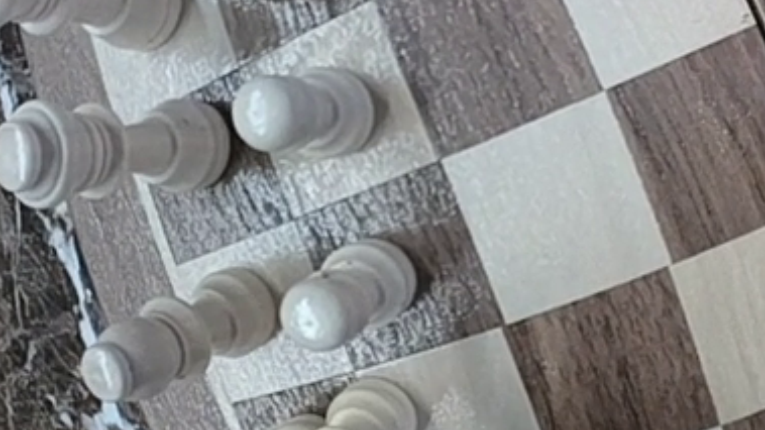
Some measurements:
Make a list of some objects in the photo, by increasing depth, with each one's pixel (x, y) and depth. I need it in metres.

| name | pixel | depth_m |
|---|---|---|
| white chess piece | [313, 114] | 0.103 |
| white chess piece | [362, 285] | 0.106 |
| white chess piece | [233, 311] | 0.118 |

